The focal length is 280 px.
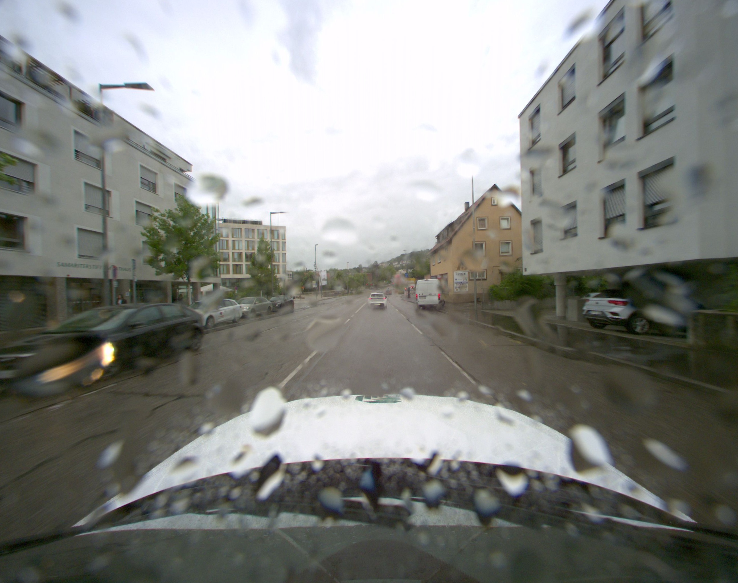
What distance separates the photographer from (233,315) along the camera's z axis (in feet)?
51.8

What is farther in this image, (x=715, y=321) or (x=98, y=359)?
(x=715, y=321)

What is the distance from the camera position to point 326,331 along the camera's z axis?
1080cm

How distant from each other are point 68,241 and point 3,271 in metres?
3.56

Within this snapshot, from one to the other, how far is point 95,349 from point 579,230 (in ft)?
50.8

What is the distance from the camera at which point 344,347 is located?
7.46 meters

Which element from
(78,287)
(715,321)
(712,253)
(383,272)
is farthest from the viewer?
(383,272)

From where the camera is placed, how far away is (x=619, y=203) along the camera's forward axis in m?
9.63

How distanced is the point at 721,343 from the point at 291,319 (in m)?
16.3

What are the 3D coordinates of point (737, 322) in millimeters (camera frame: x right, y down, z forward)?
(7376, 648, 5611)

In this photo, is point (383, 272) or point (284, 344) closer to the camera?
point (284, 344)

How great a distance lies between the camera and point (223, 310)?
14.8 m

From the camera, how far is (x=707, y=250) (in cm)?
714

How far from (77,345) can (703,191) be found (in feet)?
48.5

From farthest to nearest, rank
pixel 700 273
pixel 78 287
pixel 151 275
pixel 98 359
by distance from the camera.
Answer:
pixel 151 275
pixel 78 287
pixel 700 273
pixel 98 359

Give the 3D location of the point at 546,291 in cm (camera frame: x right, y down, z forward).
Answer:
(1505, 15, 2407)

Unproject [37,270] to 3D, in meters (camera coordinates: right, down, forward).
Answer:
(-18.35, -1.07, 15.04)

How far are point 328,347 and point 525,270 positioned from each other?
42.7 feet

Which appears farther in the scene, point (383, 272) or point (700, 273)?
point (383, 272)

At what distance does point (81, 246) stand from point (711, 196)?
95.8 feet

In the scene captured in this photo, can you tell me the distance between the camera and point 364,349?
284 inches

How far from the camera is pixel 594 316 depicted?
387 inches

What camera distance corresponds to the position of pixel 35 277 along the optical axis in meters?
15.7
